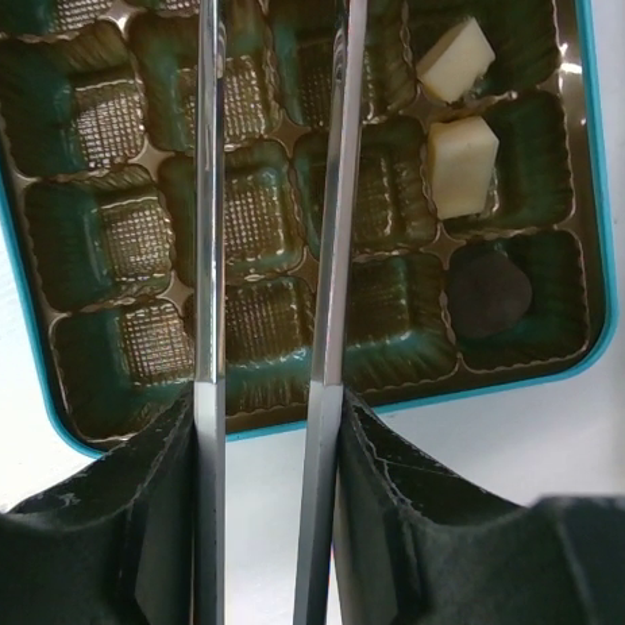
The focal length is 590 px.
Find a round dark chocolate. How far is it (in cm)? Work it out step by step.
Pixel: (489, 284)
Edges: (490, 250), (490, 335)
Apparent span = 335 - 250 = 85 px
Real span ≈ 3.0 cm
Distance from the camera = focal length · real span / apparent span = 590 · 3.0 / 85 = 20.8 cm
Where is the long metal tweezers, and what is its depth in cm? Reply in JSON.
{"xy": [325, 388], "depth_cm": 11.3}
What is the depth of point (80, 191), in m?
0.21
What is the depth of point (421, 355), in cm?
20.5
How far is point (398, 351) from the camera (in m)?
0.22
